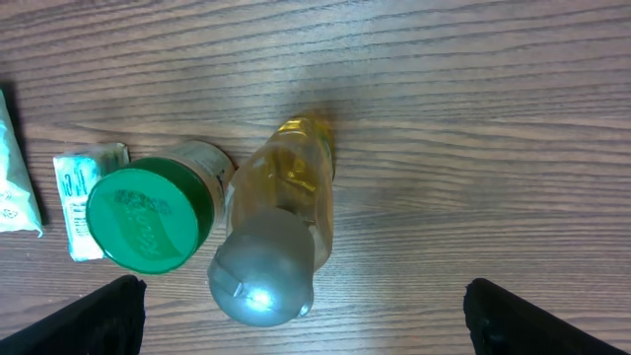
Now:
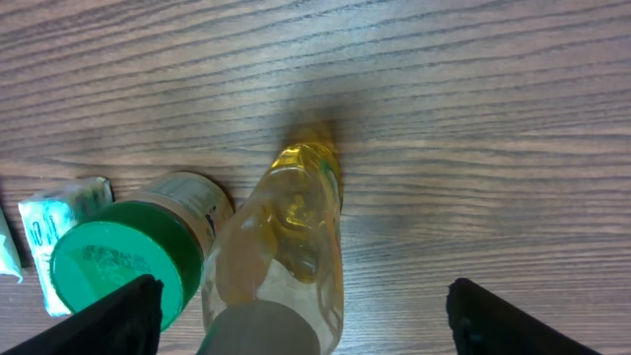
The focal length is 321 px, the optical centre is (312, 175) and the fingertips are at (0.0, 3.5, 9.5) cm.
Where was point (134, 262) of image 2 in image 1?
[158, 206]
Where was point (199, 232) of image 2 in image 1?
[211, 188]
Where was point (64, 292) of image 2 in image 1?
[96, 229]
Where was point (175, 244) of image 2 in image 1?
[192, 192]
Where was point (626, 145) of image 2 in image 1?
[577, 134]
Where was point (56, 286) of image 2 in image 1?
[89, 224]
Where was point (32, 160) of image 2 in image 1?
[57, 125]
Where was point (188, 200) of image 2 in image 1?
[202, 162]
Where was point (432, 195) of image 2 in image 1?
[413, 171]
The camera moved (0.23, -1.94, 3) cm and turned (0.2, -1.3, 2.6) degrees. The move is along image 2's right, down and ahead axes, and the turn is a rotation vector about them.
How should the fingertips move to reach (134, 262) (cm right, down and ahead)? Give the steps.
Same point in image 1: (158, 206)
Lens distortion: small
Corrected for the turn = (158, 206) rotated by (-0.2, 1.3, -2.6) degrees = (168, 214)
Disparity in y = 214 - 262 = -48 px
Pixels from centre = 214 - 175 = 39 px
Depth = (focal length * move down - pixels from centre * move ahead) / disparity = (321 * (-1.94) - 39 * 3) / (-48) = (-622.74 - 117) / (-48) = -739.74 / (-48) = 15.4 cm
Right of the camera = (x - centre x) * depth / focal length = (134 - 312) * 15.4 / 321 = -8.5 cm
Down from the camera = (y - centre y) * depth / focal length = (262 - 175) * 15.4 / 321 = 4.2 cm
From the fingertips = (right, down, depth) - fingertips = (-8.5, 4.2, 15.4) - (0.0, 3.5, 9.5) = (-8.5, 0.7, 5.9) cm
Is that point where the fingertips would close? no
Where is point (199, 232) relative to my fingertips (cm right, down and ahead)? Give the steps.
Same point in image 1: (211, 188)
Lens distortion: small
Corrected for the turn = (211, 188) rotated by (-0.2, 1.3, -2.6) degrees = (220, 193)
Disparity in y = 193 - 232 = -39 px
Pixels from centre = 193 - 175 = 18 px
Depth = (focal length * move down - pixels from centre * move ahead) / disparity = (321 * (-1.94) - 18 * 3) / (-39) = (-622.74 - 54) / (-39) = -676.74 / (-39) = 17.4 cm
Right of the camera = (x - centre x) * depth / focal length = (199 - 312) * 17.4 / 321 = -6.1 cm
Down from the camera = (y - centre y) * depth / focal length = (232 - 175) * 17.4 / 321 = 3.1 cm
From the fingertips = (right, down, depth) - fingertips = (-6.1, 3.1, 17.4) - (0.0, 3.5, 9.5) = (-6.1, -0.4, 7.9) cm
Is that point where the fingertips would close? no
